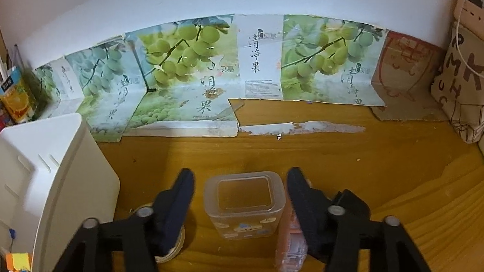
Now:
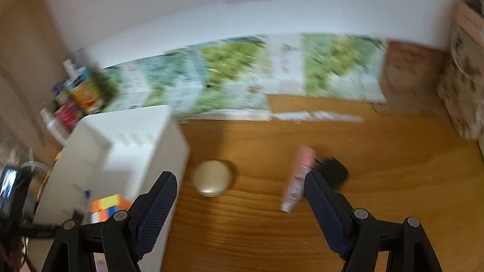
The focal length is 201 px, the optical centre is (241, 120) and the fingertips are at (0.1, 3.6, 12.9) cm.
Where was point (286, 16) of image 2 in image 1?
out of view
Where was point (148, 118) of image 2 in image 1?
[61, 131]
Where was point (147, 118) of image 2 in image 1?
[60, 132]
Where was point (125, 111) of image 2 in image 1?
[40, 122]
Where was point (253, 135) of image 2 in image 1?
[212, 157]
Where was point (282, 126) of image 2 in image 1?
[254, 143]
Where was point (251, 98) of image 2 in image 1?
[208, 105]
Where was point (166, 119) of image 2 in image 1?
[79, 133]
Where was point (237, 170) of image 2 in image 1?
[192, 216]
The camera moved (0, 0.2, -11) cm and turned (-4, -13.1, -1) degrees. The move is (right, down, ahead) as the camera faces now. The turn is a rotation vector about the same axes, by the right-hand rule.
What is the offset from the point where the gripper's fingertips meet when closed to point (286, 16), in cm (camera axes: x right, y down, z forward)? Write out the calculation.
Same point in image 1: out of view, so can't triangulate
Depth by eye: about 28.7 cm
Right of the camera: about 7.3 cm
Down from the camera: about -16.8 cm
Offset = (right, down, depth) - fingertips = (7.3, -16.8, 28.7) - (0.1, 3.6, 12.9) = (7.2, -20.4, 15.8) cm
Is that point where the fingertips would close? no
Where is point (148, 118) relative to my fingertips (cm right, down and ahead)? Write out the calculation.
Same point in image 1: (61, 131)
Lens distortion: too large to triangulate
Depth by eye: about 29.0 cm
Right of the camera: about -14.5 cm
Down from the camera: about -0.3 cm
Offset = (right, down, depth) - fingertips = (-14.5, -0.3, 29.0) - (0.1, 3.6, 12.9) = (-14.6, -3.9, 16.1) cm
Is that point where the fingertips would close? no
